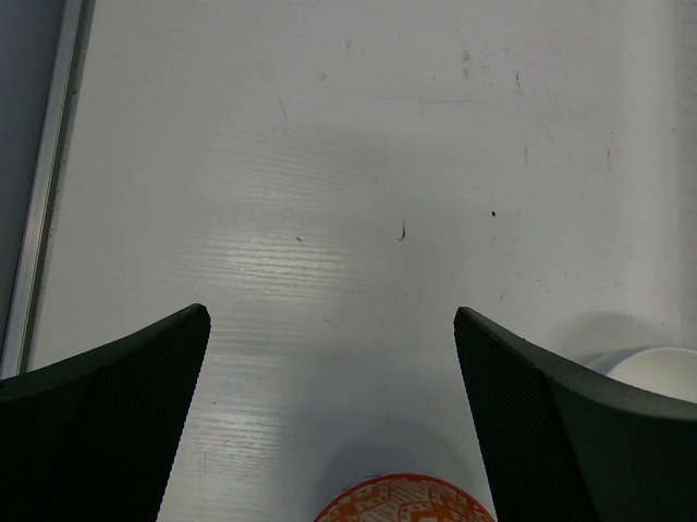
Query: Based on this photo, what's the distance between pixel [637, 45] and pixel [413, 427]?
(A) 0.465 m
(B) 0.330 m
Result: B
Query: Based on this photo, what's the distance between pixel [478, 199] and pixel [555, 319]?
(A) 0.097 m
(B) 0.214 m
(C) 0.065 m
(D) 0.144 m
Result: A
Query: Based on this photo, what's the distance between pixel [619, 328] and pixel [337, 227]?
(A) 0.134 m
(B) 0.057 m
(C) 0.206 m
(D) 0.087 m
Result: C
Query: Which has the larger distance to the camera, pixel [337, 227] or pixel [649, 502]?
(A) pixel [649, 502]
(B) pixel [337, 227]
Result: B
